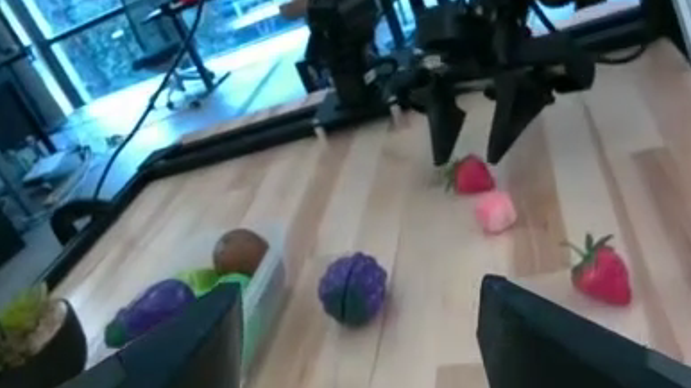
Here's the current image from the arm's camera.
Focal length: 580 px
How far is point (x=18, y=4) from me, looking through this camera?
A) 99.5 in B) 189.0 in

B

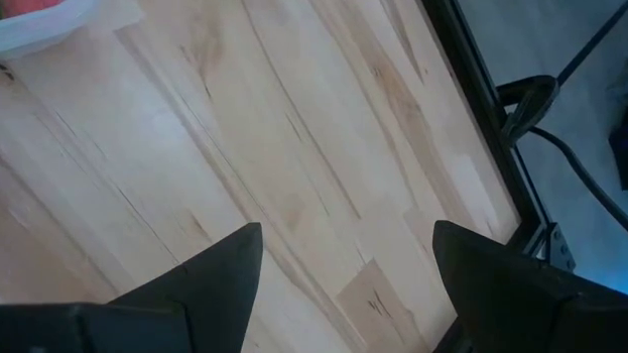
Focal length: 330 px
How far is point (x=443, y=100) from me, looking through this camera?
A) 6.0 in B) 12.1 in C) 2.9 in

B

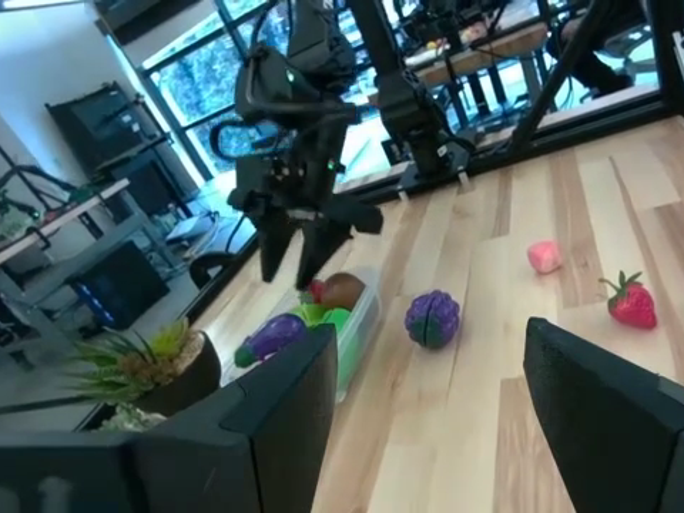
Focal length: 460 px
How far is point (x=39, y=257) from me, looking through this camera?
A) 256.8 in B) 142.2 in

B

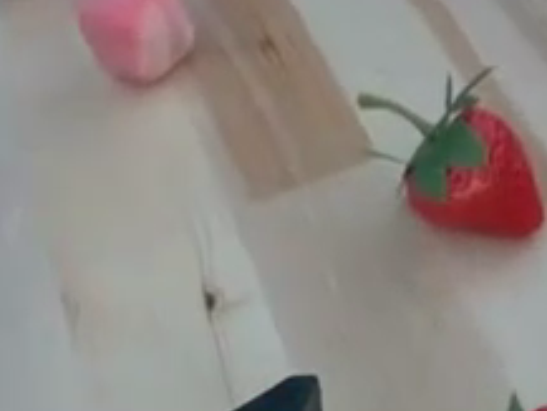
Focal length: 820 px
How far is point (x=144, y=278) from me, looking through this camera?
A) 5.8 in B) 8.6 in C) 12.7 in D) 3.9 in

B

